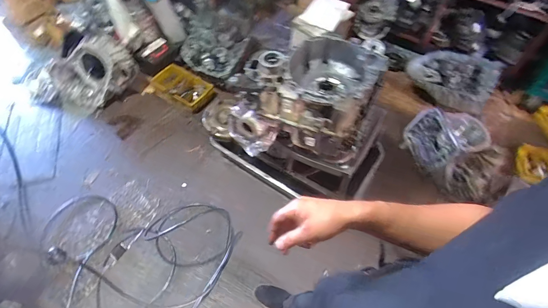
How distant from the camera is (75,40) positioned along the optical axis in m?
1.849

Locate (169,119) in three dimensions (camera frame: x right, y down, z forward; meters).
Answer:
(-0.647, -0.213, 1.965)

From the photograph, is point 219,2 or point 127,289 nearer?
point 127,289

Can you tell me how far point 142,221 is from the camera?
1.515 meters

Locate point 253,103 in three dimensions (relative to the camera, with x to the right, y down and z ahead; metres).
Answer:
(-0.079, -0.188, 1.194)

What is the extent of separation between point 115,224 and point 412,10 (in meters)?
2.010

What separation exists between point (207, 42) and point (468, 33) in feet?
4.858

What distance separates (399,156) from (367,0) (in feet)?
3.059

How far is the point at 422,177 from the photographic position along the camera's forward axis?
1725 mm

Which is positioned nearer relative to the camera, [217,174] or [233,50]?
[217,174]

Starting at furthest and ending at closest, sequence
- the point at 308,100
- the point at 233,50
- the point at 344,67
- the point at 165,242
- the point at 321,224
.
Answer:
the point at 233,50 → the point at 165,242 → the point at 344,67 → the point at 308,100 → the point at 321,224

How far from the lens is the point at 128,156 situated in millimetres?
1691

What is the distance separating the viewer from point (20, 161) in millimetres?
1691

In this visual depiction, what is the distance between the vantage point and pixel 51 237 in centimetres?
148.3

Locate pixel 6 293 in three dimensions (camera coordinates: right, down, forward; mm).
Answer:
(-1020, 533, 1212)

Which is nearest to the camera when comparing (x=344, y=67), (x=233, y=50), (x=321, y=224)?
(x=321, y=224)

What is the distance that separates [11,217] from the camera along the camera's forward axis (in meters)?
1.504

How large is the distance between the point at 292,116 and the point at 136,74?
3.675 ft

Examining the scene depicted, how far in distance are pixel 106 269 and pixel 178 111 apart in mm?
946

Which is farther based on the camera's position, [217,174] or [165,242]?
[217,174]

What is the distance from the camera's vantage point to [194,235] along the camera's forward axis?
1481mm

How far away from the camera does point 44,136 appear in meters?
1.788

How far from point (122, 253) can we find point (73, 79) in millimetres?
1080
